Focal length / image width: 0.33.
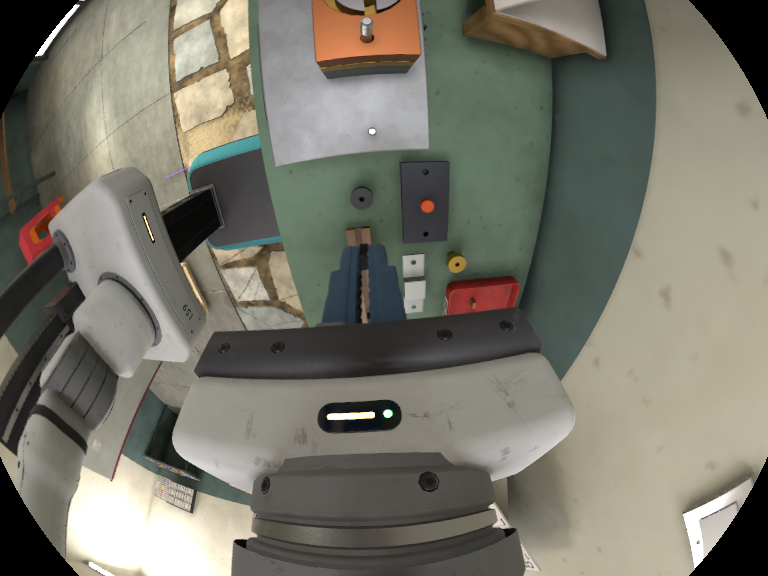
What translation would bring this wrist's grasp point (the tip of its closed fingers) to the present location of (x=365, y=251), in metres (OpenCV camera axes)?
(0.001, -0.004, -0.006)

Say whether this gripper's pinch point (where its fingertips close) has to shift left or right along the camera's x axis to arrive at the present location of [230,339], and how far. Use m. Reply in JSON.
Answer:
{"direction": "left", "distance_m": 0.040}

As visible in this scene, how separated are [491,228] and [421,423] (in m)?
0.330

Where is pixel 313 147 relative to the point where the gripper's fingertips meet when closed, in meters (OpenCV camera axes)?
(-0.041, -0.088, 0.005)

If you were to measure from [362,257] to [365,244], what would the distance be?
0.014 metres

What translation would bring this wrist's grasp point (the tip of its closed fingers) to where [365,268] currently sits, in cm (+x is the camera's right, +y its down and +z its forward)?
(0.1, 0.7, -0.2)

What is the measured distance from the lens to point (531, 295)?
376 mm

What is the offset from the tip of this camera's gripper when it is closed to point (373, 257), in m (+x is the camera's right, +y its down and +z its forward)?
(0.007, 0.002, -0.021)

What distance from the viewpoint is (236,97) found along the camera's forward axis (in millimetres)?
760

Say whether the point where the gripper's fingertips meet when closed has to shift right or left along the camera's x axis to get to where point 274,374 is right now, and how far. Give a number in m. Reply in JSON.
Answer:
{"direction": "left", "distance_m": 0.018}

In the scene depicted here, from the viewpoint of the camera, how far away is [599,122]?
16.0cm

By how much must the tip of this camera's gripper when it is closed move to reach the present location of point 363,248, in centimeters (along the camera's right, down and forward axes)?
(-0.1, -0.6, -0.2)

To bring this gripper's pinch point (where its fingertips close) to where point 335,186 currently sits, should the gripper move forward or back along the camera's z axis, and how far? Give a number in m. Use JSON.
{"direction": "forward", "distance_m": 0.118}

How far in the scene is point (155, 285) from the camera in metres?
0.263

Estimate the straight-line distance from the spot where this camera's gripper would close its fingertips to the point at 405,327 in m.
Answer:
0.094

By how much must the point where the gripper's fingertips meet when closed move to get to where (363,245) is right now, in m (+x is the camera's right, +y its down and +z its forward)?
(-0.001, -0.009, 0.002)

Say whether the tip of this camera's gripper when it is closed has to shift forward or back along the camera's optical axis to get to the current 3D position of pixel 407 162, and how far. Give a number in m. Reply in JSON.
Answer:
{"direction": "forward", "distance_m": 0.099}

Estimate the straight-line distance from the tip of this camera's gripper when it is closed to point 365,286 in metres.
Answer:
0.201

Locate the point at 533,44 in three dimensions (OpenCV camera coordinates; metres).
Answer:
(0.171, -0.279, 0.154)
